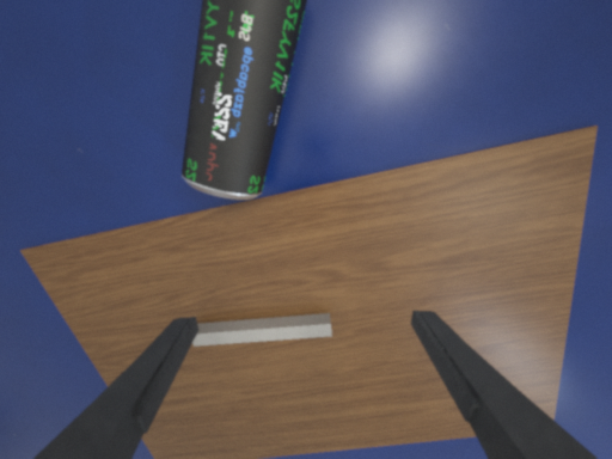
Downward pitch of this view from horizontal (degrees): 71 deg
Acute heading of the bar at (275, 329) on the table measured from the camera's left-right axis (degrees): 7 deg
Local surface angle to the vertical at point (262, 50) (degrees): 57 deg
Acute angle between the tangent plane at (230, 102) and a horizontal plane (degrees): 9 deg
